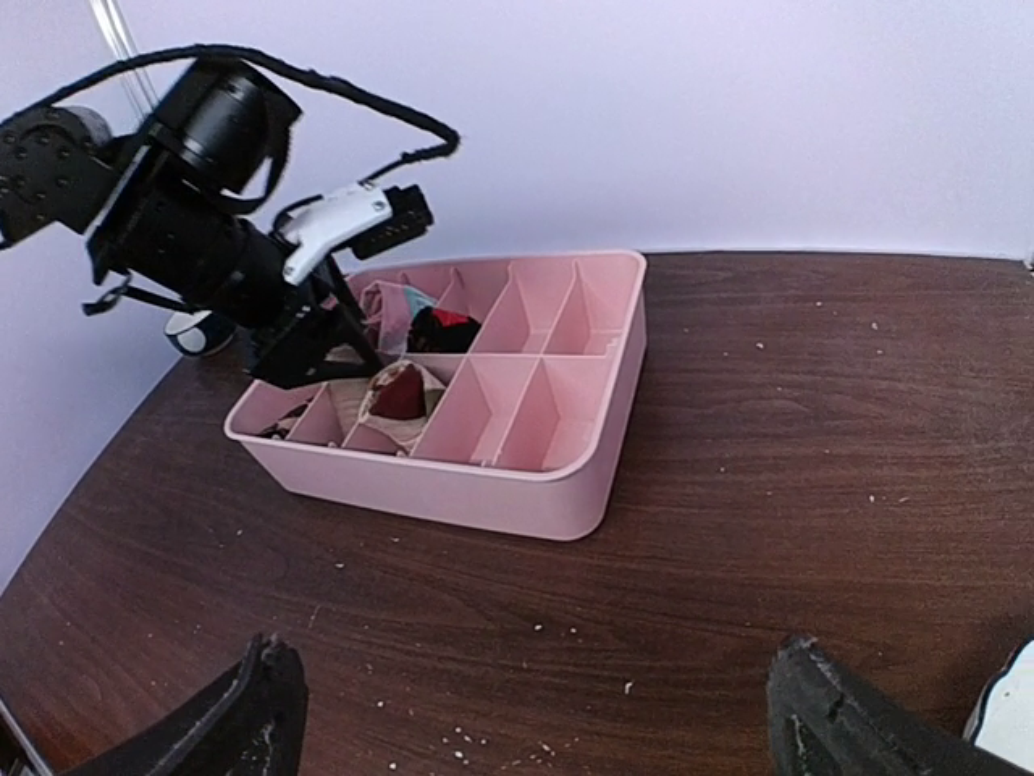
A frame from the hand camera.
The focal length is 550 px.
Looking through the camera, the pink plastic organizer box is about 37.3 centimeters away.
